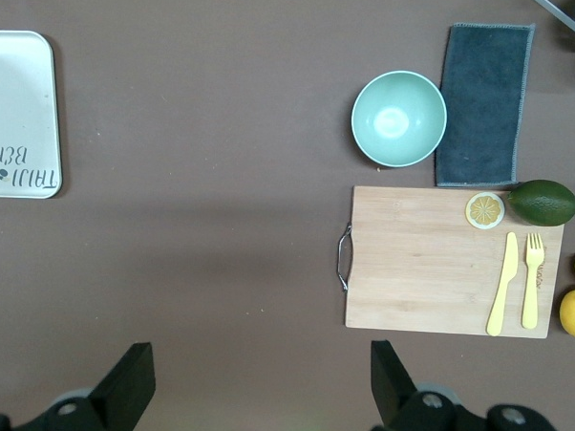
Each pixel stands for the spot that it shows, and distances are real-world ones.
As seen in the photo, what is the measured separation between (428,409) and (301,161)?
20.10 inches

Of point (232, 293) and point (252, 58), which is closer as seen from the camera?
point (252, 58)

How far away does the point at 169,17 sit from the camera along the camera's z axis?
1.860 feet

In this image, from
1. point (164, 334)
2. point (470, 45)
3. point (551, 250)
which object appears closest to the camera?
point (470, 45)

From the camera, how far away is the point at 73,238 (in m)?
0.636

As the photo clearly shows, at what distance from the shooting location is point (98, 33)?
578mm

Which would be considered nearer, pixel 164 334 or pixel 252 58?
pixel 252 58

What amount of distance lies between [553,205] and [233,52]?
1.692ft

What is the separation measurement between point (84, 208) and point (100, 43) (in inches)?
10.65

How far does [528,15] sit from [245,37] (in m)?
0.420

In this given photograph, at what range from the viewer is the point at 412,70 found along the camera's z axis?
21.96 inches

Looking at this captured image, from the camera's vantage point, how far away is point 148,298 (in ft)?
2.116

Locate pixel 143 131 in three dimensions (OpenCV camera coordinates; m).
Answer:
(-0.234, -0.137, 0.598)

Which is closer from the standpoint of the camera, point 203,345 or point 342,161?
point 342,161

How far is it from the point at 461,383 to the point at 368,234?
1.020 feet

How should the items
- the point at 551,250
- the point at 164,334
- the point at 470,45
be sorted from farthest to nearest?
the point at 164,334 → the point at 551,250 → the point at 470,45

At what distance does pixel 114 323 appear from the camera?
657 millimetres

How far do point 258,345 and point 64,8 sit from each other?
635 millimetres

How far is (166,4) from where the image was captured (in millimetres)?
564

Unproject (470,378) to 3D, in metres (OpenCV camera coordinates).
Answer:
(0.312, 0.279, 0.628)

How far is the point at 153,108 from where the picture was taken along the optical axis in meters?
0.591

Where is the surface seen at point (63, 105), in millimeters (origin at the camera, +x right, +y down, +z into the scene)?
(-368, -180, 600)

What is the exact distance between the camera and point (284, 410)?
2.177ft
